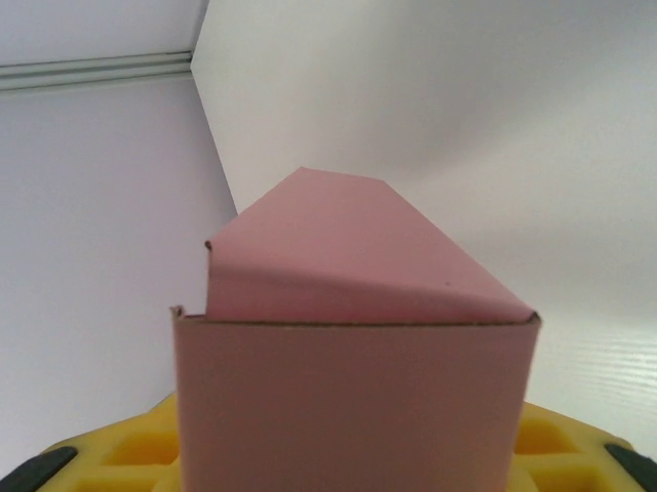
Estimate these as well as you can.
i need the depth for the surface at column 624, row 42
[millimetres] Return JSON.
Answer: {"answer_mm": 170}
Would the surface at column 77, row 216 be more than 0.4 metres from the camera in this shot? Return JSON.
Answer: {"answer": true}
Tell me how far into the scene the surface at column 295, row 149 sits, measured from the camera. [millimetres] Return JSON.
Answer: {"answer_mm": 476}
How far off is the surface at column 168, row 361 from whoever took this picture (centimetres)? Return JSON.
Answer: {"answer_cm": 73.9}
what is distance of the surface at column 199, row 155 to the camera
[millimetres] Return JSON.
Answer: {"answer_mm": 783}
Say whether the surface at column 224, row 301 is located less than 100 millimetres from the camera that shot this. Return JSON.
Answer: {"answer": true}
